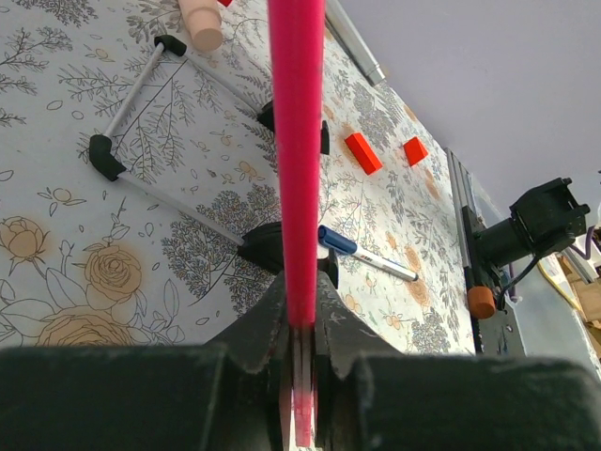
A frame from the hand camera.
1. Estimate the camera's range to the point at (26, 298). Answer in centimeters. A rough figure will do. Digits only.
16
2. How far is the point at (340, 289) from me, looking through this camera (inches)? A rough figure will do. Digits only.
12
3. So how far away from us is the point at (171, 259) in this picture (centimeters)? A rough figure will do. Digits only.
22
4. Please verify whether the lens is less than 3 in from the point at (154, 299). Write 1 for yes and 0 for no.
0
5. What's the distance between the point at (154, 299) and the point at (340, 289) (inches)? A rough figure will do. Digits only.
6
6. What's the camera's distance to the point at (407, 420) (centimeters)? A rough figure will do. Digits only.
3
